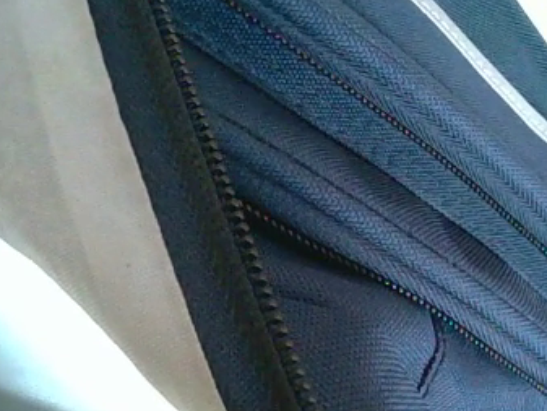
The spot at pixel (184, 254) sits 3.1 inches from the camera.
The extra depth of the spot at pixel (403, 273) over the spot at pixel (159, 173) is 1.2 inches.
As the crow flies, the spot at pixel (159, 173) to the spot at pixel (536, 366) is 3.6 inches.
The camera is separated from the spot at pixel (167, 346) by 3.3 inches.
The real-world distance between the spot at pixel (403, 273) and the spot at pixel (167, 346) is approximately 1.9 inches.
